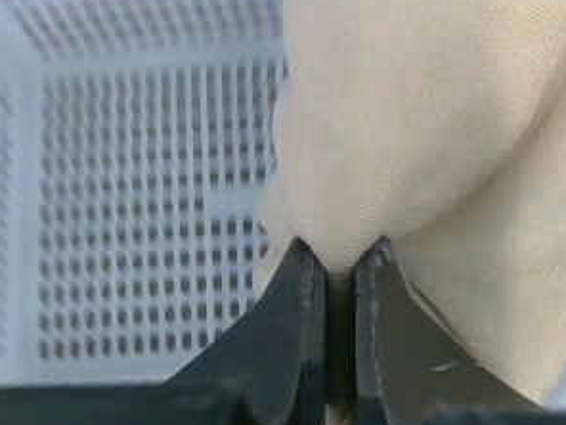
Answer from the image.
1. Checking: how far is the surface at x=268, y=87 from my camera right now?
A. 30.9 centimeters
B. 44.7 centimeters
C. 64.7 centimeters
B.
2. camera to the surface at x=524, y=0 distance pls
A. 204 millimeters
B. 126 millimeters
B.
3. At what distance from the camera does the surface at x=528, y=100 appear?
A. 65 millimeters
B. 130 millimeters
B.
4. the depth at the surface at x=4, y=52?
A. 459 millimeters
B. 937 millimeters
A.
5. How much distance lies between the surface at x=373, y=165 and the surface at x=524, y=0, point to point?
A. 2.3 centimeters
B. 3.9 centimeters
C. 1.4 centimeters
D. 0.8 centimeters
B.
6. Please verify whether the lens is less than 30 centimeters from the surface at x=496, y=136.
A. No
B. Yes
B.
